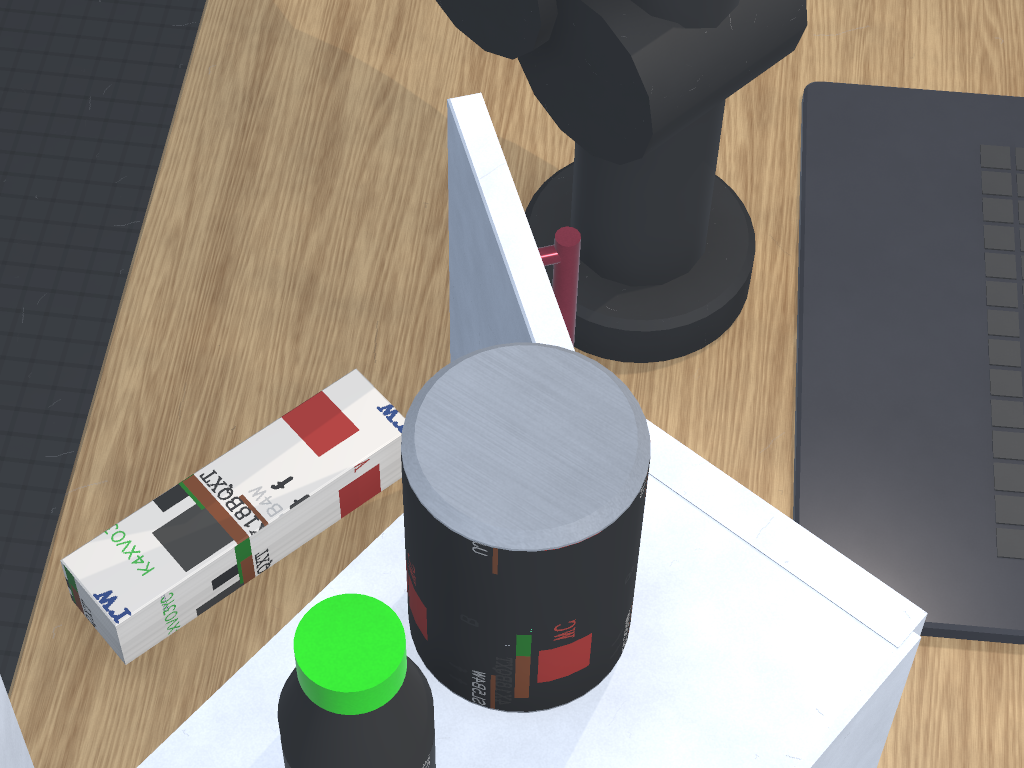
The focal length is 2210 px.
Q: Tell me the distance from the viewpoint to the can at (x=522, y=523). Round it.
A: Approx. 0.63 m
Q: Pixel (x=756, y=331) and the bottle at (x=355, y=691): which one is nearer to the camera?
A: The bottle at (x=355, y=691)
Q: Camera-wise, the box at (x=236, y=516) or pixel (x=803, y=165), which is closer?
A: The box at (x=236, y=516)
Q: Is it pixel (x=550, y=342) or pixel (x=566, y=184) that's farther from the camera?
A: Pixel (x=566, y=184)
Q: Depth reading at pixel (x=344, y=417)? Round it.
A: Approx. 1.07 m
